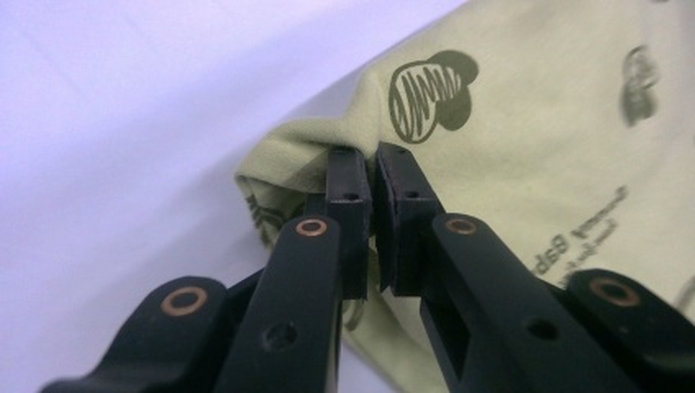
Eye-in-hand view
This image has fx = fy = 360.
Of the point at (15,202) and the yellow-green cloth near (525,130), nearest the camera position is the point at (15,202).
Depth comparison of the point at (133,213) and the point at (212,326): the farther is the point at (133,213).
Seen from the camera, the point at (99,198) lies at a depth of 11.4cm.
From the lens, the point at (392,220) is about 8.6cm away.
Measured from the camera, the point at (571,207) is 17.7cm away.
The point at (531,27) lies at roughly 17.4cm from the camera.
